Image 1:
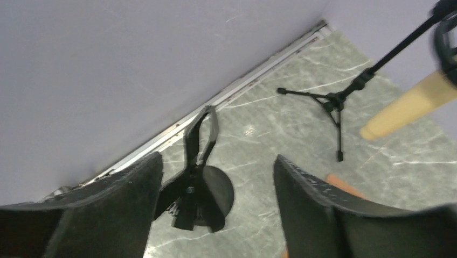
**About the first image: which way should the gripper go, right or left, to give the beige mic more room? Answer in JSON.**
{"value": "left"}

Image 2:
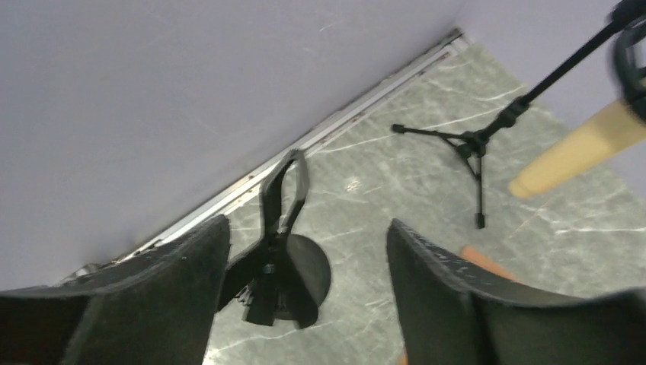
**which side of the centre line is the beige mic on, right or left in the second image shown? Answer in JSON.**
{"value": "right"}

